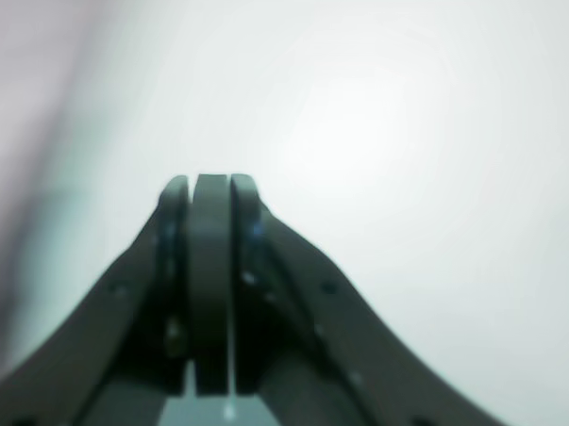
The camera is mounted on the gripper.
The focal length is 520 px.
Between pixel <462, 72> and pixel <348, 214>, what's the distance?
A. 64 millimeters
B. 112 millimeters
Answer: A
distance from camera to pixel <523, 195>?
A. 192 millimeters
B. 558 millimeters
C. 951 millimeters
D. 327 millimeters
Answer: A
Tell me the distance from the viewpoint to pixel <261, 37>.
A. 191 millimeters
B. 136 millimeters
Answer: A
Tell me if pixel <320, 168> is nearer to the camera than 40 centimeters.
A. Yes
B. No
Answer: A
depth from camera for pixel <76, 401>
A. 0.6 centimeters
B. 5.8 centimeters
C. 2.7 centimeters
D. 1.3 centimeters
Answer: B
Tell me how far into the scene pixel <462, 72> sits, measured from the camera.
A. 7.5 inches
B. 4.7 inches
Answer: A
